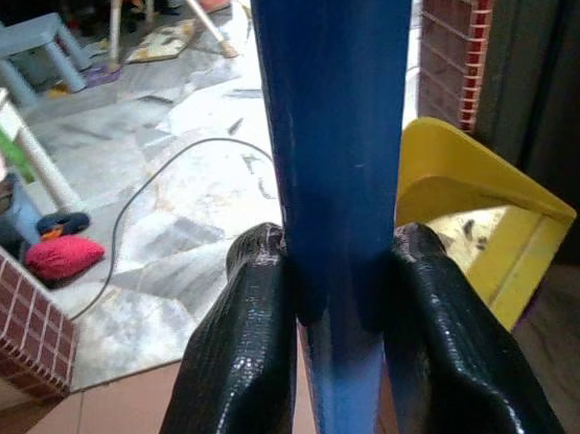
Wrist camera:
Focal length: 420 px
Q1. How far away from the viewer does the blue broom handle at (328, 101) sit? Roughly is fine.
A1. Its depth is about 63 mm.

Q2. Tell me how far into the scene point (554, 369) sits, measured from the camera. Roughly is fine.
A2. It's 804 mm away.

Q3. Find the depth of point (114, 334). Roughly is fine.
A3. Point (114, 334) sits about 1030 mm away.

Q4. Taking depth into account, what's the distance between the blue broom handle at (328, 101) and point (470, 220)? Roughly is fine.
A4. Just about 579 mm.

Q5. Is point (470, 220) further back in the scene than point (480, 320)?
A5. yes

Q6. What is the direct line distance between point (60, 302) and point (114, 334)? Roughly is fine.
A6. About 229 mm.

